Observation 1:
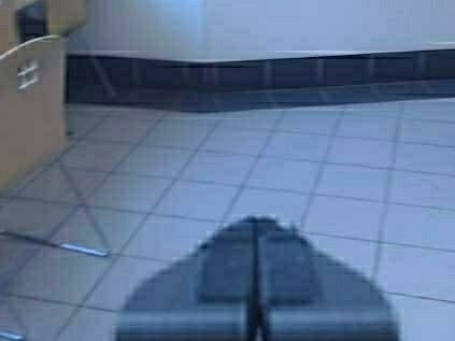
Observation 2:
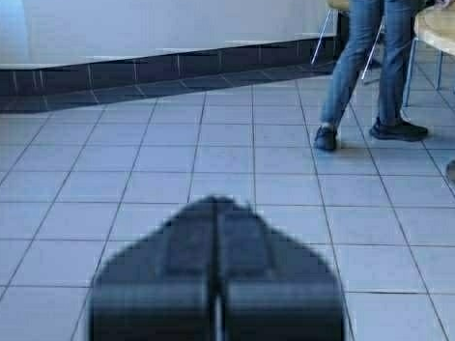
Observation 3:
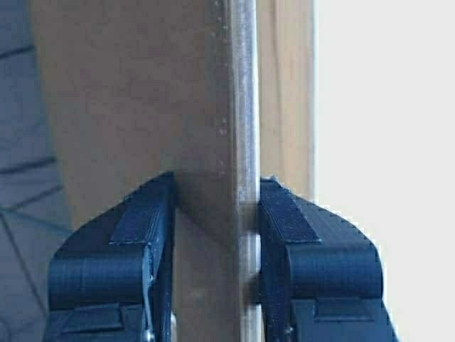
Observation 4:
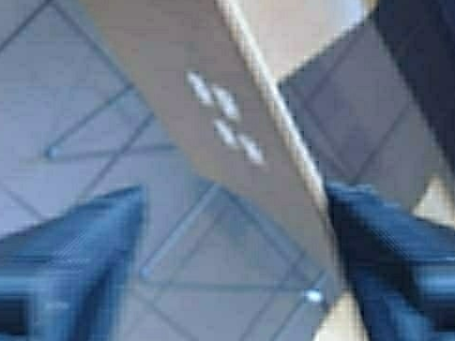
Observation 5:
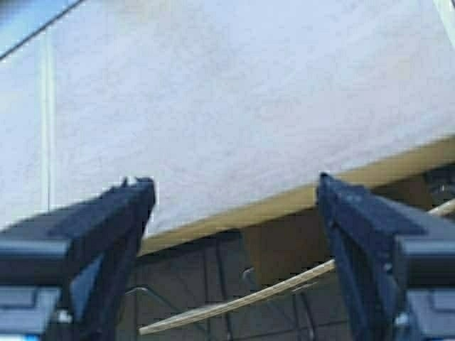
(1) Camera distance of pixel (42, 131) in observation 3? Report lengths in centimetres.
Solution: 84 cm.
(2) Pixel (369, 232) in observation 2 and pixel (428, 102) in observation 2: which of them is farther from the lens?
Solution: Pixel (428, 102) in observation 2.
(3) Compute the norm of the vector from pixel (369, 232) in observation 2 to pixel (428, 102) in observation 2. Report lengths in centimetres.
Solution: 121 cm.
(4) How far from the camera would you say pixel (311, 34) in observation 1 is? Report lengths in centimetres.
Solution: 308 cm.
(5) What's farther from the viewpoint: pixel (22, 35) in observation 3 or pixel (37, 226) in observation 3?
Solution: Pixel (37, 226) in observation 3.
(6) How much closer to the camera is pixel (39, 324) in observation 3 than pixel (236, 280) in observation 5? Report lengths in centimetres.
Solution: 28 cm.
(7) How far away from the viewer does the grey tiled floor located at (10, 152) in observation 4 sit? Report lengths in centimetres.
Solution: 101 cm.
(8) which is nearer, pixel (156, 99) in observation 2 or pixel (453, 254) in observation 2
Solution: Pixel (453, 254) in observation 2.
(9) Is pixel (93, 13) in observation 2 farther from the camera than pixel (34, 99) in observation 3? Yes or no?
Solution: Yes.
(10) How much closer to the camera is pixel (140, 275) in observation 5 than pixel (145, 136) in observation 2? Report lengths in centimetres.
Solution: 145 cm.
